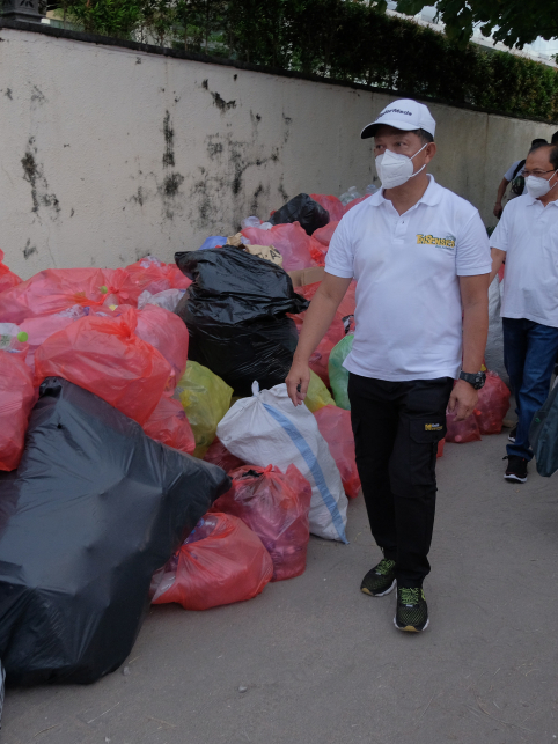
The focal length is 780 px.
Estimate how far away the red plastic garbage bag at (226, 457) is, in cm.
362.5
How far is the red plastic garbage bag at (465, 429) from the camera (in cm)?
463.3
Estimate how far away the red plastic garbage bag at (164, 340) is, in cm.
353.8
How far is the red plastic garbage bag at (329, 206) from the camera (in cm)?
660.2
